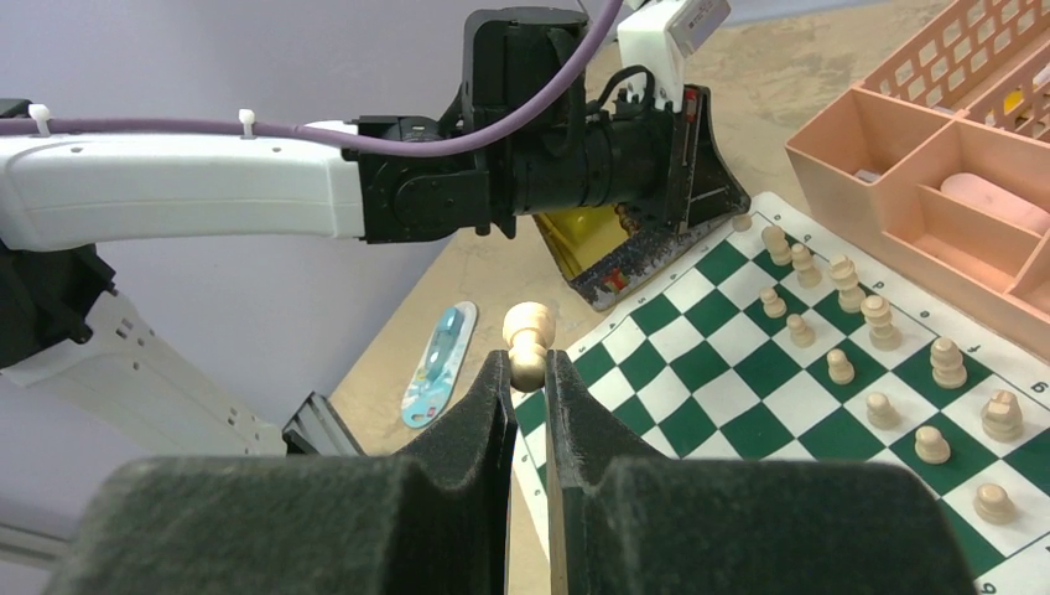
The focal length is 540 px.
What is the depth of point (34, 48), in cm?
52.6
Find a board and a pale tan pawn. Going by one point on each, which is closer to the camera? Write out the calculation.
Board: at (694, 366), depth ≈ 43.5 cm
Pale tan pawn: at (530, 319), depth ≈ 15.5 cm
Compare the depths: 15.5 < 43.5
Answer: pale tan pawn
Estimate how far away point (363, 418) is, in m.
0.685
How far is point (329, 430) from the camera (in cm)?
70.6
